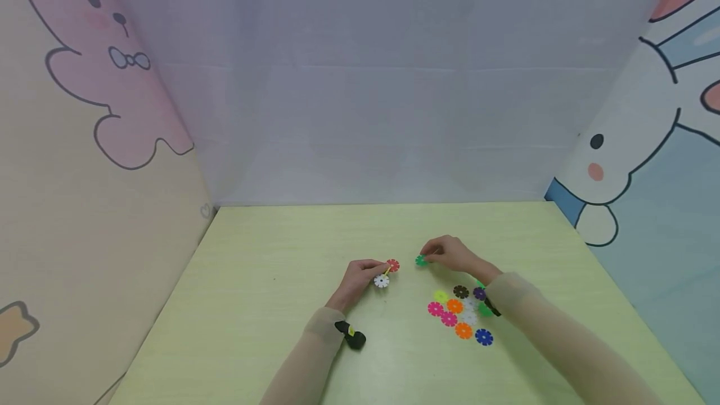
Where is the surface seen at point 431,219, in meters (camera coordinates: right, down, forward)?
(0.198, 0.054, 0.755)

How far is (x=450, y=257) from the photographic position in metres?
0.541

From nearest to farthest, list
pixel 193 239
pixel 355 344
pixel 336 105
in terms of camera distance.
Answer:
pixel 355 344 → pixel 336 105 → pixel 193 239

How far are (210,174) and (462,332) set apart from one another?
0.751 metres

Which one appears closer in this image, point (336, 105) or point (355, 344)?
point (355, 344)

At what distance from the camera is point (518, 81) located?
1.999 ft

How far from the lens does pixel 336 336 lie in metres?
0.474

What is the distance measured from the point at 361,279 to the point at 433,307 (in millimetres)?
169

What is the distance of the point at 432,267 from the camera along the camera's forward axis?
2.067ft

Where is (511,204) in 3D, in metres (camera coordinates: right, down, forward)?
(0.432, 0.008, 0.775)

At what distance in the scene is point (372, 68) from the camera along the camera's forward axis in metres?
0.550

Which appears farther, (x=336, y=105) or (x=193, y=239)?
(x=193, y=239)

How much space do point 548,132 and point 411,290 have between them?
0.555 metres

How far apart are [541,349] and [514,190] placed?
48.8 cm

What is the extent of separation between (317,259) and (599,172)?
70.0cm

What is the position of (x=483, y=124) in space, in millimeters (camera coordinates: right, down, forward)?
(296, -211, 651)

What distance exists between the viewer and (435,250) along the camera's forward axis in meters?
0.592

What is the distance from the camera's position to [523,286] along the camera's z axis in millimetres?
435

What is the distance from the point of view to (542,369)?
47.6 centimetres

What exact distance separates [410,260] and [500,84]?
49.6 centimetres

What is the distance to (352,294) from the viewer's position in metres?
0.529

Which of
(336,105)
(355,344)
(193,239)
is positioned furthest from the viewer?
(193,239)

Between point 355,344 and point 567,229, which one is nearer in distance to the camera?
point 355,344
